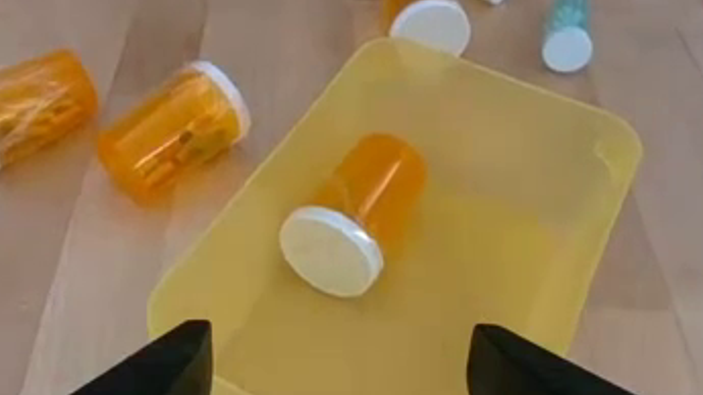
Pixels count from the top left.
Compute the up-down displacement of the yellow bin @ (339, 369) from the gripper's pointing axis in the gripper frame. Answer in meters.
0.089 down

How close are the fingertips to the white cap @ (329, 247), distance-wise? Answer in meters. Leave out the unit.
0.169

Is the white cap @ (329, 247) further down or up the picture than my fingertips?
up

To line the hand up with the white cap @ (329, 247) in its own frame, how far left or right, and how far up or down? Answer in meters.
0.008 right, 0.041 down

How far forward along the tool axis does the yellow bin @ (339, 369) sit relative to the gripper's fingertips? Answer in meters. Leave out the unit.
0.146

